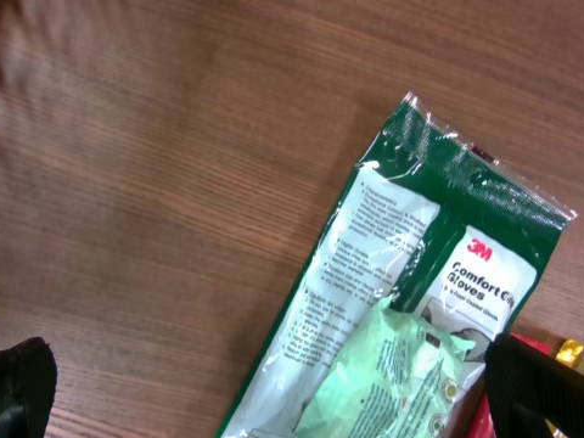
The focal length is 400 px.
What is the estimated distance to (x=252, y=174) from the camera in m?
0.228

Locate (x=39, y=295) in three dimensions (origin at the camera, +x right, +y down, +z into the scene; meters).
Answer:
(-0.139, 0.042, 0.211)

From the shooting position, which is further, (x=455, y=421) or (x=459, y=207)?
(x=455, y=421)

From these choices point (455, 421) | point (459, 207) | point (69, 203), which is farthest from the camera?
point (455, 421)

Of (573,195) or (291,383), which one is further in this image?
(573,195)

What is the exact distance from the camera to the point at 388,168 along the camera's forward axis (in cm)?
22.6

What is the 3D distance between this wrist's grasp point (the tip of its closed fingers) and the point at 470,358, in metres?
0.047

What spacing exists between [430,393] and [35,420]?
0.188m

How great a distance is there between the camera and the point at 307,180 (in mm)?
233

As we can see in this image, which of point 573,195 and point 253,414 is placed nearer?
point 253,414

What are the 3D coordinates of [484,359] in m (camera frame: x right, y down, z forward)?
(0.043, 0.032, 0.090)

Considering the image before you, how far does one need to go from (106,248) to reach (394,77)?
196 millimetres

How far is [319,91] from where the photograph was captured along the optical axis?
233 millimetres

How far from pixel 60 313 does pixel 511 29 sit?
0.320 m

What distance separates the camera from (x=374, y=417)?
7.78 inches

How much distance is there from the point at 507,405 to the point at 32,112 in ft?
0.799

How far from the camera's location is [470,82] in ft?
0.815

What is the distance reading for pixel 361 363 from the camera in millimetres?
205

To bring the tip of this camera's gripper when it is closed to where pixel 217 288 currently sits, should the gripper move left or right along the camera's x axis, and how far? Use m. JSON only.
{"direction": "left", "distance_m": 0.039}

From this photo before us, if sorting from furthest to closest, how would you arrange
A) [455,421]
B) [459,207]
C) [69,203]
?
1. [455,421]
2. [459,207]
3. [69,203]

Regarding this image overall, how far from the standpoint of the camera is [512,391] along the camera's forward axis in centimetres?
8.1

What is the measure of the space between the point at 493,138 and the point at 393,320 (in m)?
0.135

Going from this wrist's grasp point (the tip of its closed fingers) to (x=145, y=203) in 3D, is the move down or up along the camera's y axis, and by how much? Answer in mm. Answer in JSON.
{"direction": "up", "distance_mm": 42}

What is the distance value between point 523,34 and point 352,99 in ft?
0.399

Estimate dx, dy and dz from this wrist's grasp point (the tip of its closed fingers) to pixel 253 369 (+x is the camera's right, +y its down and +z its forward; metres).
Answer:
(-0.018, 0.051, 0.128)

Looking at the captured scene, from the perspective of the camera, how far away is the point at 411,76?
0.242 meters

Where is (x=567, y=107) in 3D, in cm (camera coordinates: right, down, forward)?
(17.9, -7.2, 26.0)
